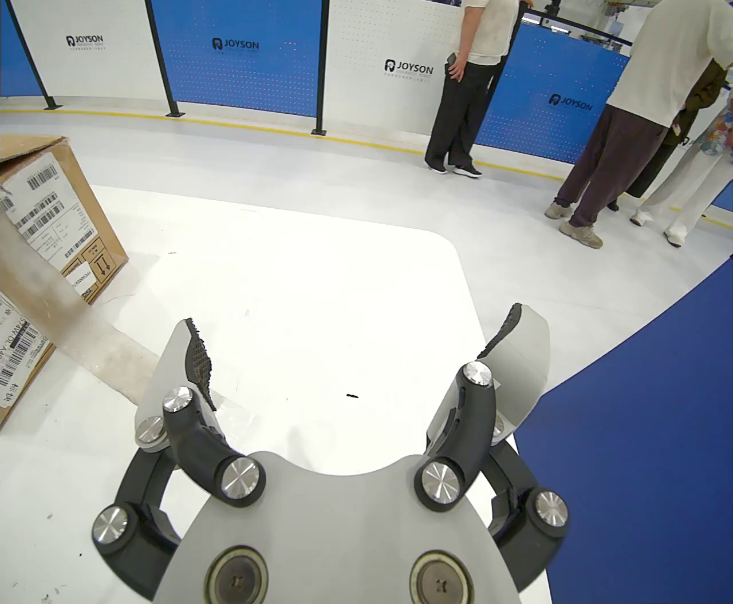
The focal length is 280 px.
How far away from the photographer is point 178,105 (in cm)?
260.8

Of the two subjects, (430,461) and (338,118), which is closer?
(430,461)

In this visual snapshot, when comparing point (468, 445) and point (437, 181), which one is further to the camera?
point (437, 181)

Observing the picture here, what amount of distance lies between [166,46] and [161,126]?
0.720 m

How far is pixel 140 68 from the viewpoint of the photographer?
2367 millimetres

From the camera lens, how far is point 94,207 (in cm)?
29.6

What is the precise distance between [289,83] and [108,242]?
9.390 ft

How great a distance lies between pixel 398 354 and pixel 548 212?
238.5 cm

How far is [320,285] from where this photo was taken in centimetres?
37.5

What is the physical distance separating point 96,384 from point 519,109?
3.242 meters

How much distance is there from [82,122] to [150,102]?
0.647 m

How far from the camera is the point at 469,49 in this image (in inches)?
63.51

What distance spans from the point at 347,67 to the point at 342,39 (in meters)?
0.198

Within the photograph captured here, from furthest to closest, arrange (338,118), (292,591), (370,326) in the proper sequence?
(338,118), (370,326), (292,591)

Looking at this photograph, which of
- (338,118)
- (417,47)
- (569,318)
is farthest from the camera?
(338,118)

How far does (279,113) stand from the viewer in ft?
8.638

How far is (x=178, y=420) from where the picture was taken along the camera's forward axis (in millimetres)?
73

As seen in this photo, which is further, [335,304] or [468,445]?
[335,304]

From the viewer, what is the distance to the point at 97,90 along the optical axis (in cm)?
250.0

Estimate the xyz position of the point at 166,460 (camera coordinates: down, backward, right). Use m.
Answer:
(0.047, -0.078, -0.054)

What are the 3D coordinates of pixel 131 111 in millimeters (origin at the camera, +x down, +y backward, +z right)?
(-1824, -2520, -2137)

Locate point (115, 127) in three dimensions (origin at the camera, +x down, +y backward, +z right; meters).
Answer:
(-1.468, -2.226, -2.025)

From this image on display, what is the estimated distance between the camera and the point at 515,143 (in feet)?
8.372
